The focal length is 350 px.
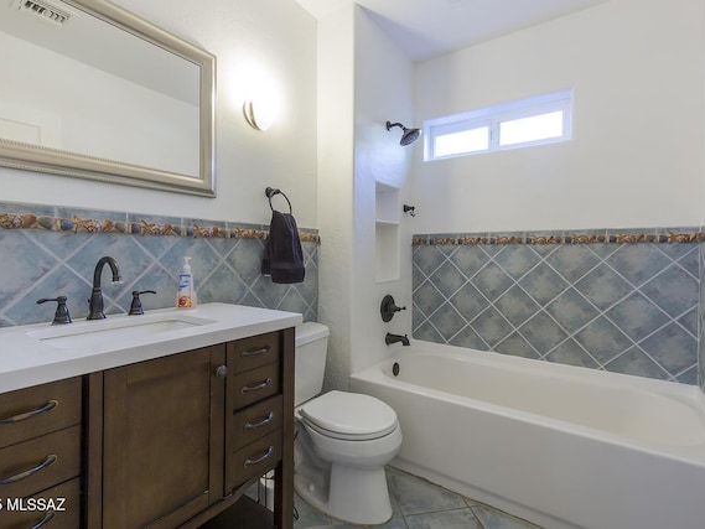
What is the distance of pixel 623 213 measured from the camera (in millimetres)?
1971

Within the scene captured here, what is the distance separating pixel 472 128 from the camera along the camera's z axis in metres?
2.54

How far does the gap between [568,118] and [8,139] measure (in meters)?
2.70

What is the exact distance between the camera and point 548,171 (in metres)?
2.17

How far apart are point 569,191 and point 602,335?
867 mm

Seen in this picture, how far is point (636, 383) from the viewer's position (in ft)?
6.27

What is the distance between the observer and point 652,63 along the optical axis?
1889 mm

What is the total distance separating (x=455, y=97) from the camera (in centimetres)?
248

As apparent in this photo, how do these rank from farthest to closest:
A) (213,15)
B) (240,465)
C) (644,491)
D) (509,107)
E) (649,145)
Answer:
(509,107) → (649,145) → (213,15) → (644,491) → (240,465)

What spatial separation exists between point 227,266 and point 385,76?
165 centimetres

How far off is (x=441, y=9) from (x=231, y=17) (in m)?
1.22

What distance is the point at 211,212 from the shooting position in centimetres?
157

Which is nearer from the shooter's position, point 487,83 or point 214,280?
point 214,280

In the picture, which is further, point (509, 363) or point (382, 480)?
point (509, 363)

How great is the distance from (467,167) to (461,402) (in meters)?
1.56

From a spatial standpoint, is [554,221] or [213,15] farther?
[554,221]

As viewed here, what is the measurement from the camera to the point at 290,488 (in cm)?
126

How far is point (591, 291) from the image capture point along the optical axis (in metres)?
2.05

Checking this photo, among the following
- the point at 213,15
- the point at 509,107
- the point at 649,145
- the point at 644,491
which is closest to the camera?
the point at 644,491

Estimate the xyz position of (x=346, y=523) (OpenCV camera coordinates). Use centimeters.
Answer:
(-3, 113, 152)

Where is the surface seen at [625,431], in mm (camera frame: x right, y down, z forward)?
(1434, 881, 1835)

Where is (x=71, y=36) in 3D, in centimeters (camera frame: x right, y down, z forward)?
(-95, -77, 117)

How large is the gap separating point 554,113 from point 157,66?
2.26m
